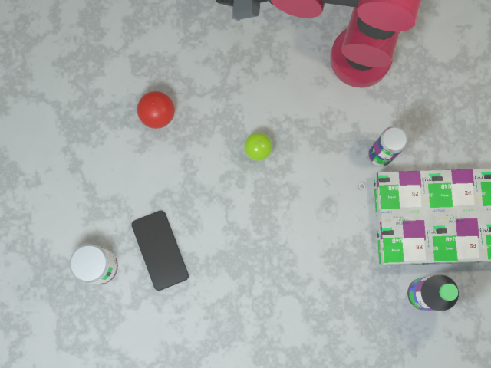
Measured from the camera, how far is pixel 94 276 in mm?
1267

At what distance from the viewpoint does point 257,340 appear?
4.443 feet

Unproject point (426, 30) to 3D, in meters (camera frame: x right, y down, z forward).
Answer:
(0.398, -0.339, 1.475)

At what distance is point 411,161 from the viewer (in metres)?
1.422

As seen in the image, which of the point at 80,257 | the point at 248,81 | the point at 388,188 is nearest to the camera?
the point at 80,257

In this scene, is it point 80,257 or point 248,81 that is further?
point 248,81

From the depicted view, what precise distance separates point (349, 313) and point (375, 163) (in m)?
0.317

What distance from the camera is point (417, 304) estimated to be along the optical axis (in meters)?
1.323

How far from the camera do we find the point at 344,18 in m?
1.480

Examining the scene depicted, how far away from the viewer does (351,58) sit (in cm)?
133.4

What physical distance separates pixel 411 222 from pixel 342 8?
0.502 meters

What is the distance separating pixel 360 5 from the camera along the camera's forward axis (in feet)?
3.661

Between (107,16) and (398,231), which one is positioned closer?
(398,231)

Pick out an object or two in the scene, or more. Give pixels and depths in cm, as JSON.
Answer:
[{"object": "can", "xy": [388, 146], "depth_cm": 129.0}]

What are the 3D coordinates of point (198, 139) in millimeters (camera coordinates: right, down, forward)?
(-101, -96, 1429)

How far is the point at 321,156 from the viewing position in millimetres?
1423

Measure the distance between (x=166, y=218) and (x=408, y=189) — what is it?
0.500 metres

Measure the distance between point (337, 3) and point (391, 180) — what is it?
380mm
